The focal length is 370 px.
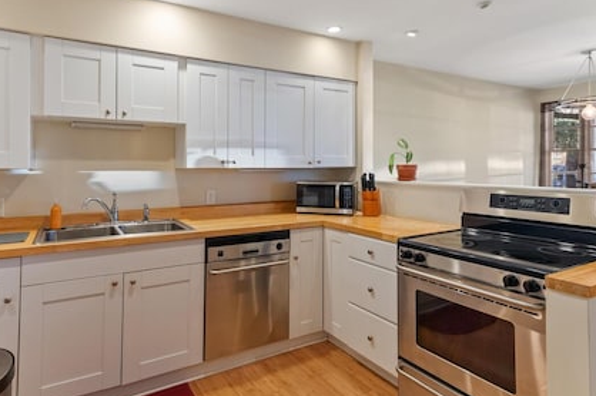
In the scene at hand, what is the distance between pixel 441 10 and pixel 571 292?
7.23ft

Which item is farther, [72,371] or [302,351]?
[302,351]

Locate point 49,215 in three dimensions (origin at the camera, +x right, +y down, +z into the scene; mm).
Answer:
(-1641, 108, 2400)

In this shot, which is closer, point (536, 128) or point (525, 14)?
point (525, 14)

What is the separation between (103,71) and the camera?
2.27 metres

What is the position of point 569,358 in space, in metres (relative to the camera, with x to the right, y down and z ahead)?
(0.97, 0.56, 1.47)

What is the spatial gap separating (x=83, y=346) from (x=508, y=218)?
2453mm

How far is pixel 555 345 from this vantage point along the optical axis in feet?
4.96

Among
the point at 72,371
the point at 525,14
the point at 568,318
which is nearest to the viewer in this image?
the point at 568,318

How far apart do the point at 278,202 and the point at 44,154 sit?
1.84 meters

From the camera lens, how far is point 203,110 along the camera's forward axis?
2.67 meters

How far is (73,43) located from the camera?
2.17 metres

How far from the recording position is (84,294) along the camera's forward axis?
6.56 ft

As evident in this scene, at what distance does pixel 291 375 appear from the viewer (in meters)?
2.53

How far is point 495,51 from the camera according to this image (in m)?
3.89

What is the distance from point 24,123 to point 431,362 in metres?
2.60

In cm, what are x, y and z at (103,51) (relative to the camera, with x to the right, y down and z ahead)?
(-126, -95, 226)

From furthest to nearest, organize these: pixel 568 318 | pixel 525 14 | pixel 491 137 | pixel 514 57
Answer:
pixel 491 137, pixel 514 57, pixel 525 14, pixel 568 318

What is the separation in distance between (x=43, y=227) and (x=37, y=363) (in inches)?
33.8

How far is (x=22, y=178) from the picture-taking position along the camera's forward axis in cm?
232

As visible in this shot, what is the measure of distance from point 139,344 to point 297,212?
62.3 inches

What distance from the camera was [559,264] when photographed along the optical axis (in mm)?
1713

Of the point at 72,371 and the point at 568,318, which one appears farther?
the point at 72,371
